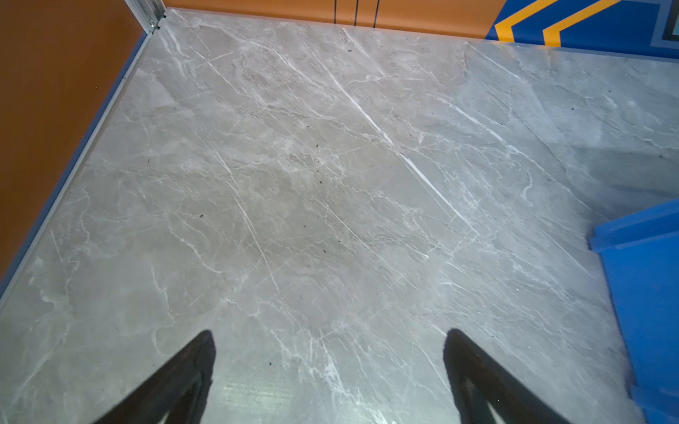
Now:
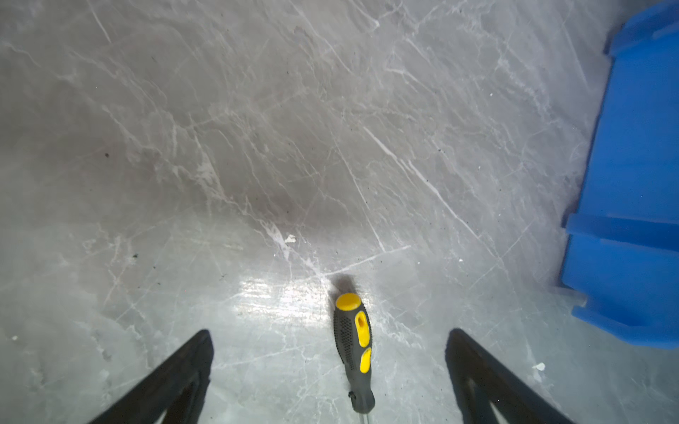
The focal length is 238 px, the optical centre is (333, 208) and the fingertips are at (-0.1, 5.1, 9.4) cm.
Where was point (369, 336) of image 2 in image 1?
out of view
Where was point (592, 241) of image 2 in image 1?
out of view
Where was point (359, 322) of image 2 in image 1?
out of view
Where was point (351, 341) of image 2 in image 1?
out of view
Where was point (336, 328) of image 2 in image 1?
out of view
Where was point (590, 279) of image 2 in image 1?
out of view
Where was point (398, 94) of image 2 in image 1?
[451, 298]
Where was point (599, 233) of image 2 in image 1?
out of view
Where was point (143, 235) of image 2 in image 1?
out of view
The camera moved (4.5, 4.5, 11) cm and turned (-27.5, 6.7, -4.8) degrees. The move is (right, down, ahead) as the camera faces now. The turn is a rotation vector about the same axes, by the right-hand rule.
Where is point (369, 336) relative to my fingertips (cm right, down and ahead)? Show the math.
In image 1: out of view, so can't triangulate
Depth by eye ≈ 16.3 cm
Right of the camera ≈ 2.4 cm
Down from the camera ≈ 8.2 cm
From the fingertips = (right, down, depth) - fingertips = (2.4, 8.2, 16.3) - (-0.1, 5.1, 9.4) = (2.5, 3.1, 6.9) cm
Is that point where the fingertips would close? no
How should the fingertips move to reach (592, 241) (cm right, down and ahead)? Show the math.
In image 1: out of view, so can't triangulate
Depth by eye ≈ 19.0 cm
Right of the camera = (x - centre x) × depth / focal length = (592 - 333) × 19.0 / 238 = 20.7 cm
Down from the camera = (y - centre y) × depth / focal length = (241 - 208) × 19.0 / 238 = 2.6 cm
From the fingertips = (right, down, depth) - fingertips = (20.7, 2.6, 19.0) - (-0.1, 5.1, 9.4) = (20.8, -2.5, 9.6) cm
Is that point where the fingertips would close? no
